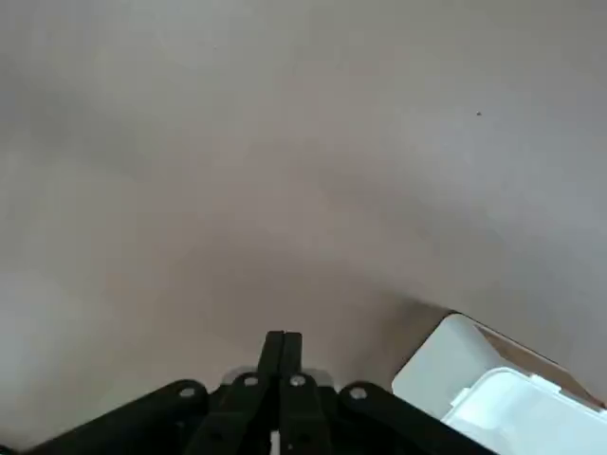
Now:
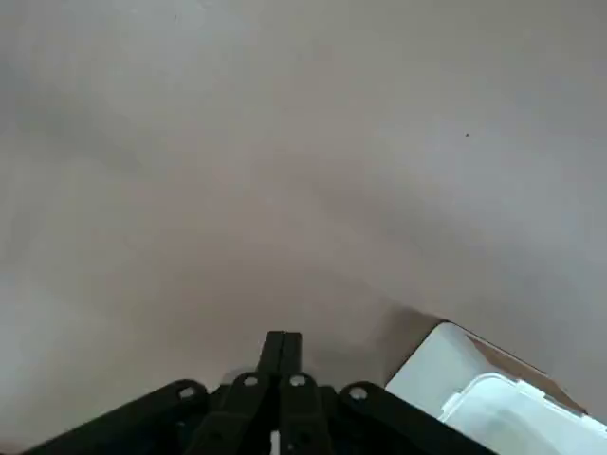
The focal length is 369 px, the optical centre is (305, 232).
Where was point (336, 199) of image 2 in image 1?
[336, 186]
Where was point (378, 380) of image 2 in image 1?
[384, 375]
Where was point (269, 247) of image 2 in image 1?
[268, 238]
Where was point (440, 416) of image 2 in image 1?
[446, 415]
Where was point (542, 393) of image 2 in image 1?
[558, 388]
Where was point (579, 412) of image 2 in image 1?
[597, 407]
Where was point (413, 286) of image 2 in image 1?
[420, 277]
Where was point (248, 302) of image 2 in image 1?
[248, 295]
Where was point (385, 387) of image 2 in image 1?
[391, 382]
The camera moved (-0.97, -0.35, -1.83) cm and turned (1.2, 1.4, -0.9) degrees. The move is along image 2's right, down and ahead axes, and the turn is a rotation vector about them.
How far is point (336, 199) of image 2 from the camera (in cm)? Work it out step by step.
Same point in image 1: (336, 186)
Lens distortion: small
Corrected for the turn = (336, 186) rotated by (-1.2, -1.4, 0.9) degrees = (328, 194)
Parallax in x = 328 - 336 = -8 px, too small to triangulate
Estimated depth ≈ 38.9 cm
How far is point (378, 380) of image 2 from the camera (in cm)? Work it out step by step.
Same point in image 1: (384, 375)
Lens distortion: small
Corrected for the turn = (384, 375) rotated by (-1.2, -1.4, 0.9) degrees = (373, 384)
Parallax in x = 373 - 378 = -5 px, too small to triangulate
Estimated depth ≈ 47.7 cm
